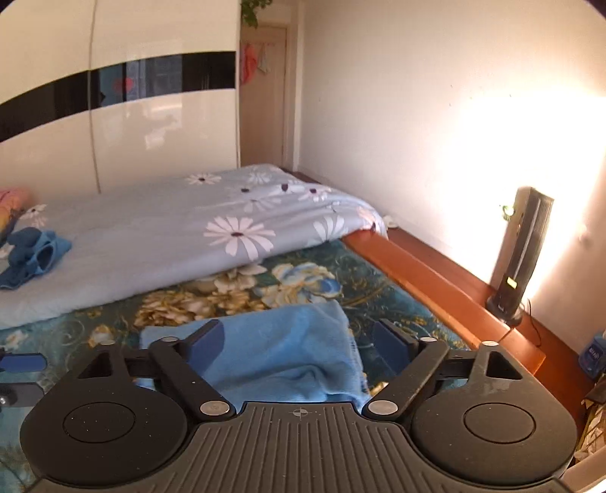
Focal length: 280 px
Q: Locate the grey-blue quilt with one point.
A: 158,235
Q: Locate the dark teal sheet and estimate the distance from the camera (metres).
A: 364,281, 0.69 m
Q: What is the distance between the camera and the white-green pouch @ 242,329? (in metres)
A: not in this picture
